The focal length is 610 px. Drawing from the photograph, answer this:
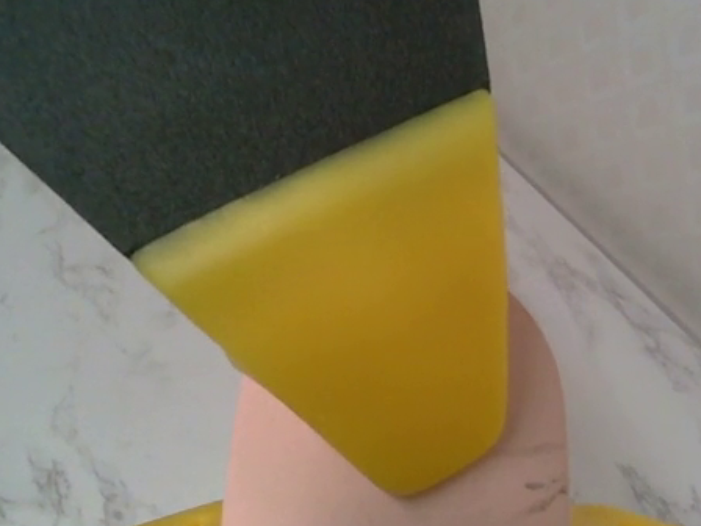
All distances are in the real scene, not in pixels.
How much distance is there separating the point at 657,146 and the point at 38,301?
516mm

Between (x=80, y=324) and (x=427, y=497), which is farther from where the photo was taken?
(x=80, y=324)

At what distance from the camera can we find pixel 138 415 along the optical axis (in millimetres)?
366

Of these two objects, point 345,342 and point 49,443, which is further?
point 49,443

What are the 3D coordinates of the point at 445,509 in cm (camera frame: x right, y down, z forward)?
(1.1, 2.8, 6.7)

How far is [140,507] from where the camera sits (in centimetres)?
32.8

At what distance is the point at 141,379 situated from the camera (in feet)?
1.26

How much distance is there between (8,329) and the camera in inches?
15.39

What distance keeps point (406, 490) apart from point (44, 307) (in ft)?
1.30

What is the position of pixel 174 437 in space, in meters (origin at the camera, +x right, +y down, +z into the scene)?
(-0.101, 0.101, 0.360)

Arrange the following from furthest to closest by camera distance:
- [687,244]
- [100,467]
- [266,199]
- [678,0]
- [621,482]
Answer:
[687,244], [678,0], [621,482], [100,467], [266,199]

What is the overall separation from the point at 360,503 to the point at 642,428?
1.421 feet

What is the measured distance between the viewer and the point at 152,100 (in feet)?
0.16

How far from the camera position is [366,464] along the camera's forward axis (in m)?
0.06

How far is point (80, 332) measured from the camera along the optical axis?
0.40 m

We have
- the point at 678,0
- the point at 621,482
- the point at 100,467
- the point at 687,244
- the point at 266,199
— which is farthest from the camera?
the point at 687,244

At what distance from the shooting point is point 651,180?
555 millimetres

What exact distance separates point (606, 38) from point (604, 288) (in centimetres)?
23.7

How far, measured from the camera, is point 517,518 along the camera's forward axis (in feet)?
0.22

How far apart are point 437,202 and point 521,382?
0.102 feet

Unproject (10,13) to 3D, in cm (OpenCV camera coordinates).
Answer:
(-2.5, -1.8, 4.8)

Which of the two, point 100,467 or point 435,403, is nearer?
point 435,403
